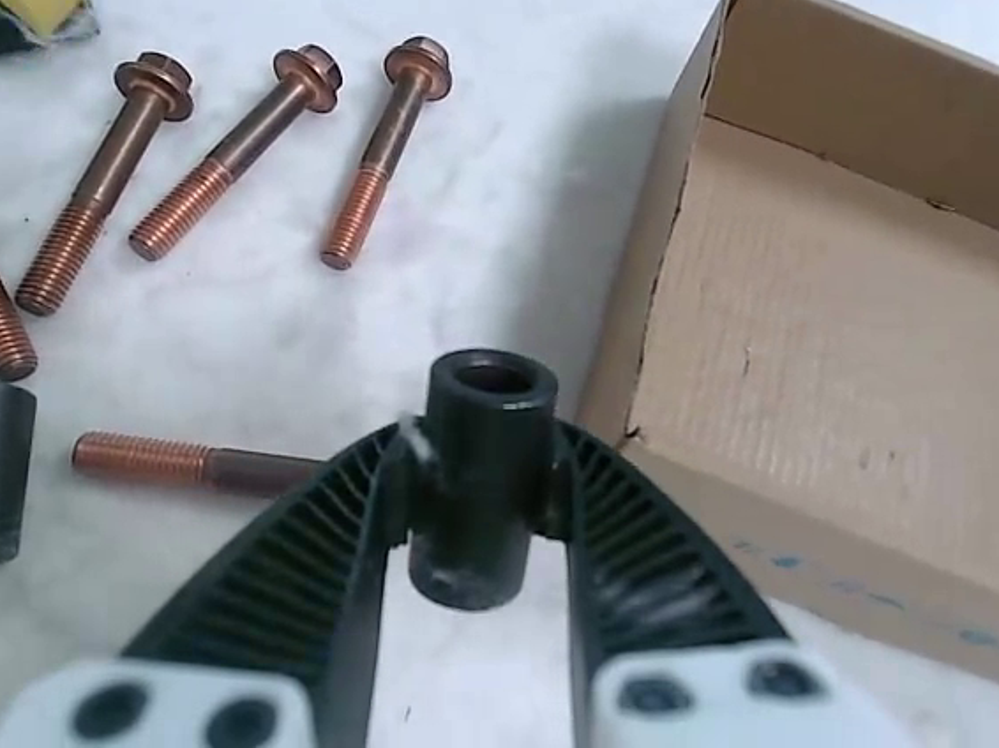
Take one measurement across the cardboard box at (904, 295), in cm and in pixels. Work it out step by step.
Actual size ≈ 15.6 cm
Edges: (798, 602), (986, 63)
Size in pixels = √((986 − 798)² + (602 − 63)²) = 571 px
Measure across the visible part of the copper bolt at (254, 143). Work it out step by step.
Actual size ≈ 7.5 cm
Edges: (160, 259), (327, 54)
Size in pixels = √((327 − 160)² + (259 − 54)²) = 264 px
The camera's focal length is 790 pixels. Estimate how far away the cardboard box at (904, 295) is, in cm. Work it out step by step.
Depth = focal length × actual size ÷ size in pixels = 790 × 15.6 ÷ 571 = 21.6 cm
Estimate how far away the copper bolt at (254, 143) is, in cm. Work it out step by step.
Depth = focal length × actual size ÷ size in pixels = 790 × 7.5 ÷ 264 = 22.4 cm
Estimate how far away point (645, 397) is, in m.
0.215
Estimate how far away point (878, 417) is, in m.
0.228
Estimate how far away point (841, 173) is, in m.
0.268
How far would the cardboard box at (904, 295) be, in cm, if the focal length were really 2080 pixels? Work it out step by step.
Depth = focal length × actual size ÷ size in pixels = 2080 × 15.6 ÷ 571 = 56.8 cm
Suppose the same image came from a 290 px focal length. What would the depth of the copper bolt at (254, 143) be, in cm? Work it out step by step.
Depth = focal length × actual size ÷ size in pixels = 290 × 7.5 ÷ 264 = 8.2 cm
